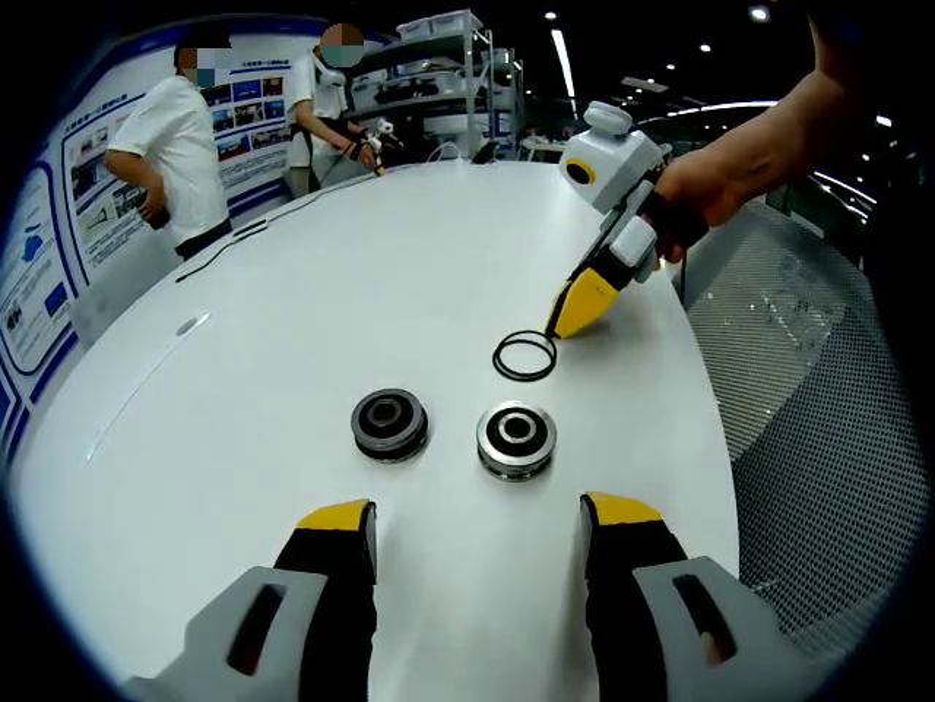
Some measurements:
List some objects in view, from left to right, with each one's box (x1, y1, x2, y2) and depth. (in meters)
- dark metal bearing: [351, 389, 428, 462]; 0.158 m
- silver metal bearing: [476, 401, 557, 481]; 0.149 m

